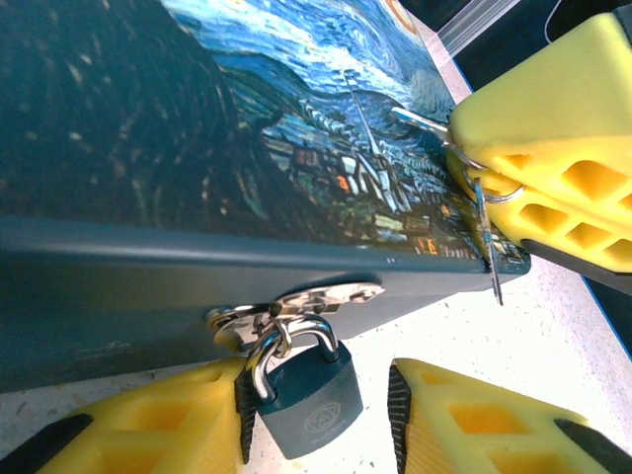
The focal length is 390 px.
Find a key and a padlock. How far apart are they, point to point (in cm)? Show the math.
Key: at (486, 232), depth ≈ 9.0 cm
Padlock: at (311, 400), depth ≈ 8.4 cm
Offset in the image plane ≈ 5.5 cm
Depth offset = 9.0 - 8.4 = 0.6 cm
Straight-line distance = sqrt(offset in the image plane^2 + depth offset^2) = sqrt(5.5^2 + 0.6^2) = 5.5 cm
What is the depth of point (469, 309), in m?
0.24
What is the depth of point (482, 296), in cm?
26.4
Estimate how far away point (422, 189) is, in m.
0.09
